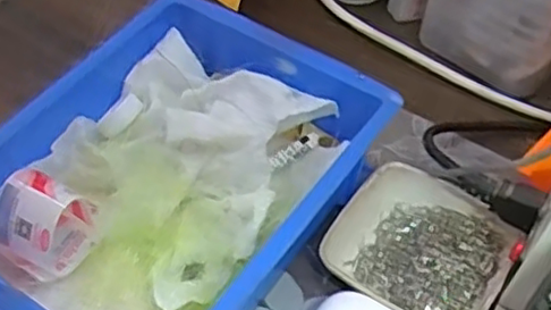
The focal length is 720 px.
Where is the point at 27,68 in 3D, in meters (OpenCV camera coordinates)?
(-0.194, -0.068, 0.552)

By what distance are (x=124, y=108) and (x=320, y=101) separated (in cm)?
12.5

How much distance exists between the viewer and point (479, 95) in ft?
1.817

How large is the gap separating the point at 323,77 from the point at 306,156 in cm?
5.1

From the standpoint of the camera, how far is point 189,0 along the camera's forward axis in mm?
480

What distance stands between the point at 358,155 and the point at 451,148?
125 mm

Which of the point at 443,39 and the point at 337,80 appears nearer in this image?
the point at 337,80

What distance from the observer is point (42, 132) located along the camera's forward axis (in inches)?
16.76

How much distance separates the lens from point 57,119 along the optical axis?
1.419ft

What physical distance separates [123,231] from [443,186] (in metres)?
0.201

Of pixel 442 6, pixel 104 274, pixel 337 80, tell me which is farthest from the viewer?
pixel 442 6

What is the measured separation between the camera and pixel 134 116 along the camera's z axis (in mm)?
458

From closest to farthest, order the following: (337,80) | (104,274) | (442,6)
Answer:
(104,274), (337,80), (442,6)

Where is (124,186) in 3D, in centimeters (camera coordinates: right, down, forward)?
(-9.5, 2.0, 44.4)

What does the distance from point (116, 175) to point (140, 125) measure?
0.118 ft

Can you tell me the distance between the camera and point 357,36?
0.584 meters

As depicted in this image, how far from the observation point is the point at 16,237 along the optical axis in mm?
398

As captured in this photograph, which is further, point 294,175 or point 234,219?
point 294,175

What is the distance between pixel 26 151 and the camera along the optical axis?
42.0 centimetres

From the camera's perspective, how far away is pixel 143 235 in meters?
0.415

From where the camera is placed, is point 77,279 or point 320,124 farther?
point 320,124

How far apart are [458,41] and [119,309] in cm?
32.4

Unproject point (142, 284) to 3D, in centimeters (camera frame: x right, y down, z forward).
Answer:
(-7.6, 7.4, 40.4)
